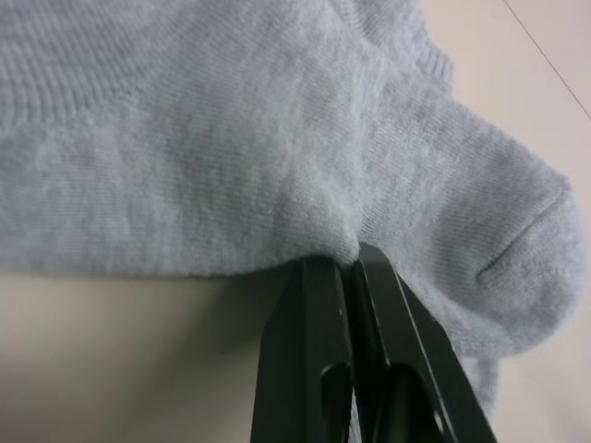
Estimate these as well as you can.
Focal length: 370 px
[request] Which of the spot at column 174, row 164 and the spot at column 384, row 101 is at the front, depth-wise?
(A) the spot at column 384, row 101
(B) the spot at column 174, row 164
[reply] (B) the spot at column 174, row 164
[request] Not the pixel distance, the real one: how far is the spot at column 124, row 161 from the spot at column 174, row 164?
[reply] 0.4 inches
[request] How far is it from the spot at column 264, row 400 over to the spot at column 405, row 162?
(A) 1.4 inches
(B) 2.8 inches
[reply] (B) 2.8 inches
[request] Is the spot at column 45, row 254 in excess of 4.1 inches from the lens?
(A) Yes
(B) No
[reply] (B) No
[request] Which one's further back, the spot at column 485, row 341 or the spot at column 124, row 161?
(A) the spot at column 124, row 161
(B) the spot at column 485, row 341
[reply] (B) the spot at column 485, row 341
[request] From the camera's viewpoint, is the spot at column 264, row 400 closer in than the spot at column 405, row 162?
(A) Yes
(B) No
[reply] (A) Yes
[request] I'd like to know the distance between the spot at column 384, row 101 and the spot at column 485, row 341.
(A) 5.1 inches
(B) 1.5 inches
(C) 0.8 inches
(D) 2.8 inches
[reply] (D) 2.8 inches
